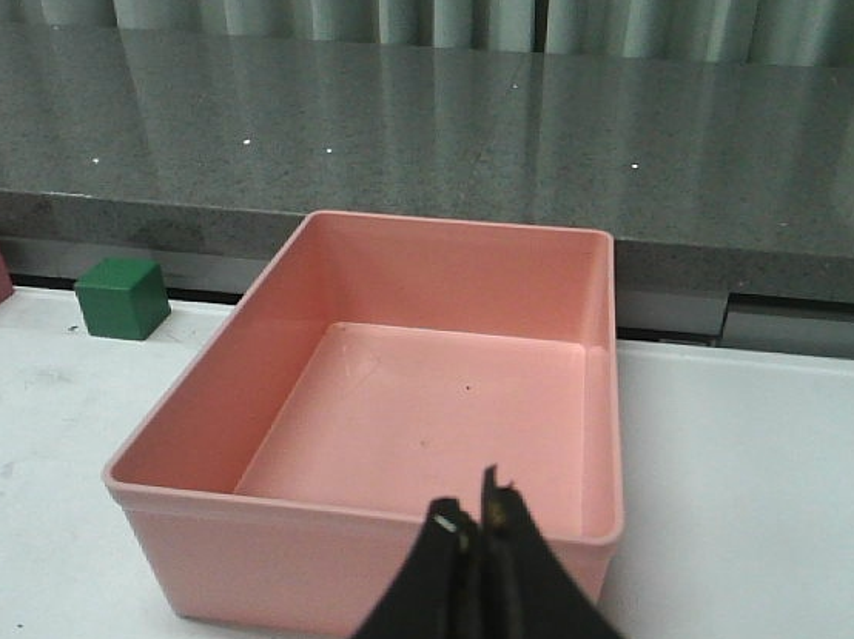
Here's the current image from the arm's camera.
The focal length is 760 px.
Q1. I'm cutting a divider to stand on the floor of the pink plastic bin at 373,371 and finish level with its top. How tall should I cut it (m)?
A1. 0.096

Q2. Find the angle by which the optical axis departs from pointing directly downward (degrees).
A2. 58

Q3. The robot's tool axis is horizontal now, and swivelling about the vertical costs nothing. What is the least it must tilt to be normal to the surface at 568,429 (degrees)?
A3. 89

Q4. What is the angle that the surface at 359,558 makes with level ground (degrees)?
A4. 87

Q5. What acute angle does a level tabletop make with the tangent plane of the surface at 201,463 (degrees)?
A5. 87

